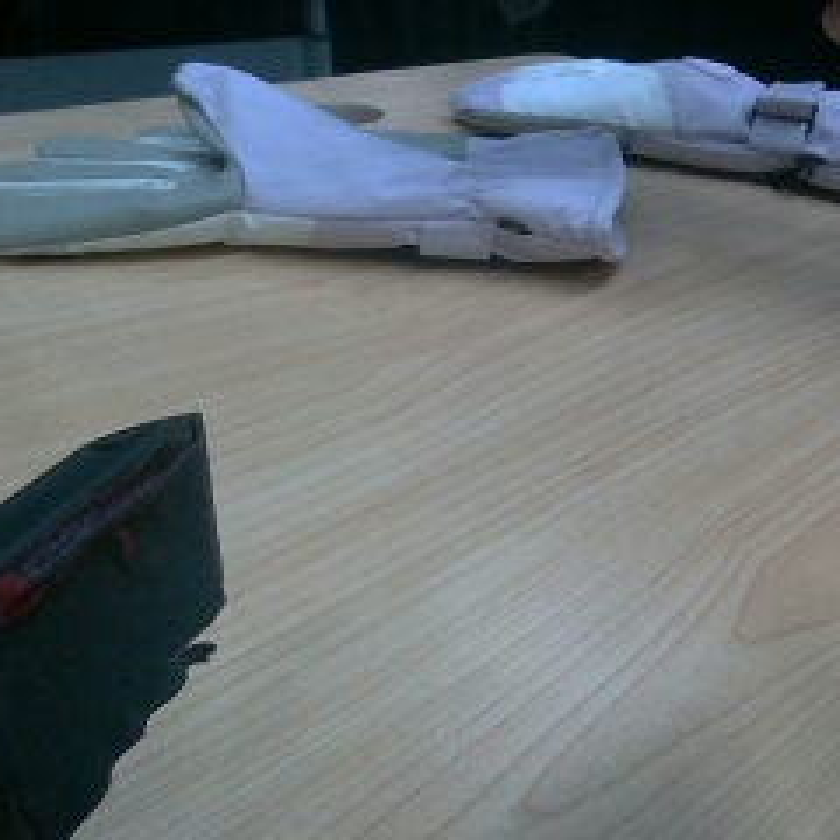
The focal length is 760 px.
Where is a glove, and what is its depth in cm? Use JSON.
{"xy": [274, 176], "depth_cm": 27.7}
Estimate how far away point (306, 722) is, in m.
0.139
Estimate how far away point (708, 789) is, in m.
0.133
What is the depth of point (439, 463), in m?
0.200
